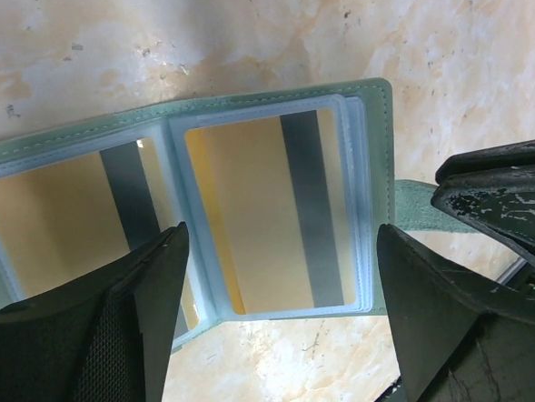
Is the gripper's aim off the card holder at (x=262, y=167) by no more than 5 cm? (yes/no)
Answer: yes
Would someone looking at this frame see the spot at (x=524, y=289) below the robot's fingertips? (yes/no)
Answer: yes
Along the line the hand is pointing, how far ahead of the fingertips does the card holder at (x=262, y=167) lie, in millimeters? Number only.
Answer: 15
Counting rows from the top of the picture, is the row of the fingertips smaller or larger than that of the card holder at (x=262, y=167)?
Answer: larger
